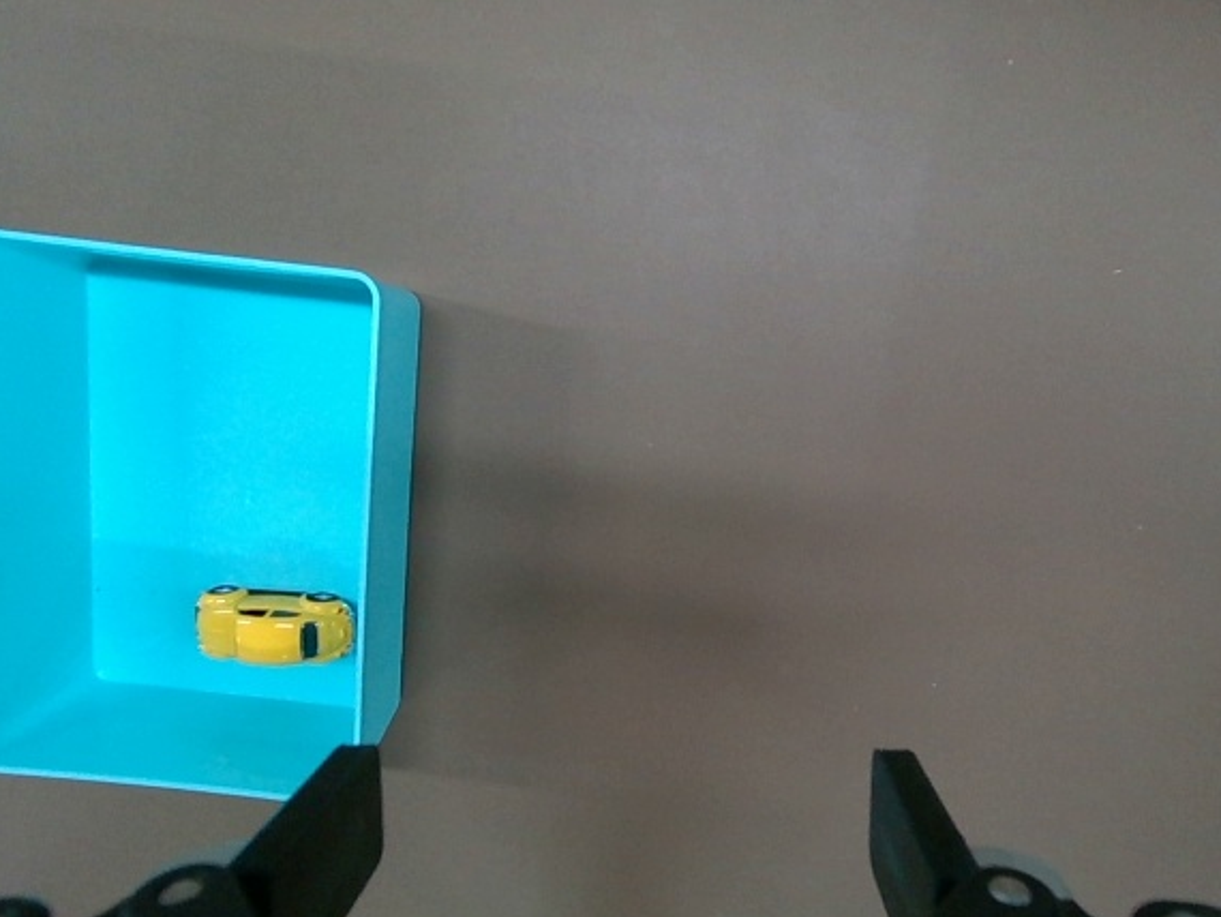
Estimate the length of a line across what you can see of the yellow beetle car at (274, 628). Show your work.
True size ≈ 5.0 cm
Edges: (272, 665), (277, 591)
Size in pixels = √((277 − 272)² + (665 − 591)²) = 74 px
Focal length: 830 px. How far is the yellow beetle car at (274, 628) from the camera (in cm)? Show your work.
Depth = focal length × true size / size in pixels = 830 × 5.0 / 74 = 56.1 cm
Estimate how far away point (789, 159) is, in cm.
52.6
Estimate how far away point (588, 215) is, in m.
0.533
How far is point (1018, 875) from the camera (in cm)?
10.5
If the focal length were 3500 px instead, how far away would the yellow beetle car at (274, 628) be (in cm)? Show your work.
Depth = focal length × true size / size in pixels = 3500 × 5.0 / 74 = 236.5 cm
